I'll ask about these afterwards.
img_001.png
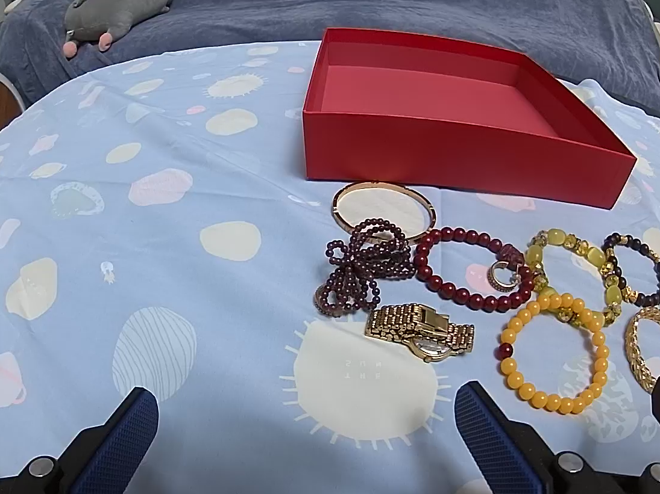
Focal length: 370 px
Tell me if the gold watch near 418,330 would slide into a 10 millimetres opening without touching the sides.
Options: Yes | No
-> No
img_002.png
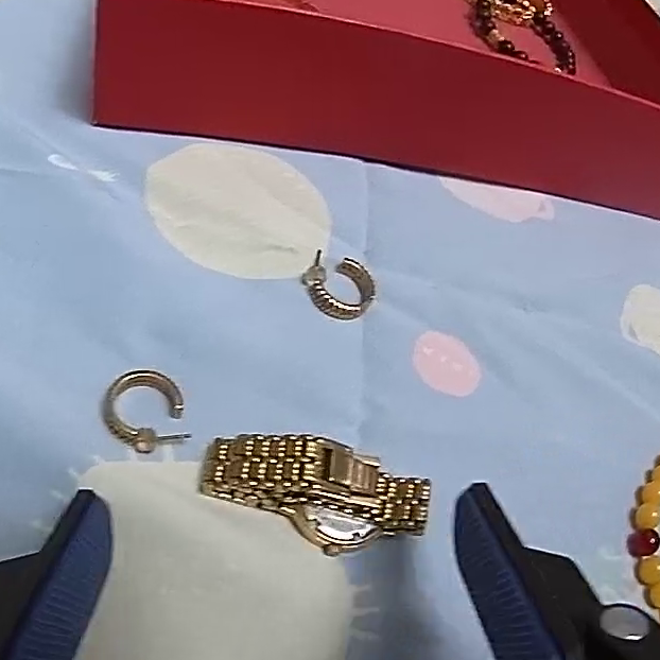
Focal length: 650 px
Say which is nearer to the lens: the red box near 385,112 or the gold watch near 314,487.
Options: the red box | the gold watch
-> the gold watch
